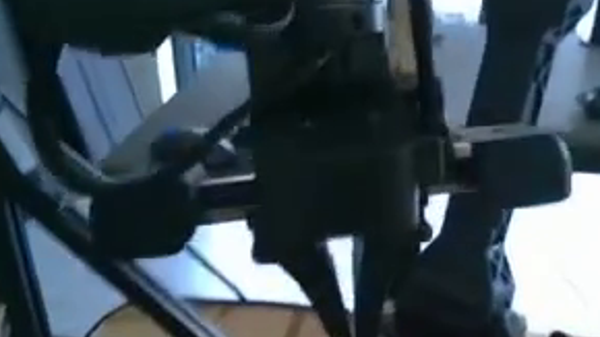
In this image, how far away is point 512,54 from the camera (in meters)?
0.44

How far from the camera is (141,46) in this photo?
0.20 metres

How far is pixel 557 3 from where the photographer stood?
42.7 centimetres

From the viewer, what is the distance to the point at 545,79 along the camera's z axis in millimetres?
470

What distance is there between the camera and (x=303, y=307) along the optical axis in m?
0.73

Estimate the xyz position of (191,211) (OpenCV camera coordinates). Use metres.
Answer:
(-0.041, 0.017, 0.266)

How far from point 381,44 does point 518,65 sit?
239mm

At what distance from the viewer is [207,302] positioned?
2.415ft

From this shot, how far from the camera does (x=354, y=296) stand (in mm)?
276

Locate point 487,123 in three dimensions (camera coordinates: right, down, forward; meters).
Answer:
(0.130, -0.031, 0.460)

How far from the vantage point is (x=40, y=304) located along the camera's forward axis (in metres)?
0.56

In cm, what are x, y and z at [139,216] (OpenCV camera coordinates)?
(-6.1, 1.9, 26.9)

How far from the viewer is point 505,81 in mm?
450
